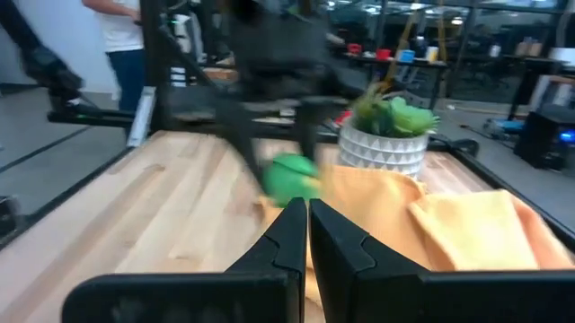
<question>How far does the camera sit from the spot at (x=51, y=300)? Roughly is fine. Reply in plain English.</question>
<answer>In this image, the depth of the spot at (x=51, y=300) is roughly 279mm.</answer>
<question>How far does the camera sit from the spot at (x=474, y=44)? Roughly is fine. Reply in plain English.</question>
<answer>From the viewpoint of this photo, the spot at (x=474, y=44) is 3693mm away.</answer>
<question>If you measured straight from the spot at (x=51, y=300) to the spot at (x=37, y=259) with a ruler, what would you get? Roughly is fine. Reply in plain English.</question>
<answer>Taking depth into account, the spot at (x=51, y=300) and the spot at (x=37, y=259) are 71mm apart.</answer>
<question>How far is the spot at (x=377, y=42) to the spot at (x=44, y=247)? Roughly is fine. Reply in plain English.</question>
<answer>The spot at (x=377, y=42) and the spot at (x=44, y=247) are 3980mm apart.</answer>
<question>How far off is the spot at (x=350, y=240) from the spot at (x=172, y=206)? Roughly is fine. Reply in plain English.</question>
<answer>The spot at (x=172, y=206) and the spot at (x=350, y=240) sit about 409mm from each other.</answer>
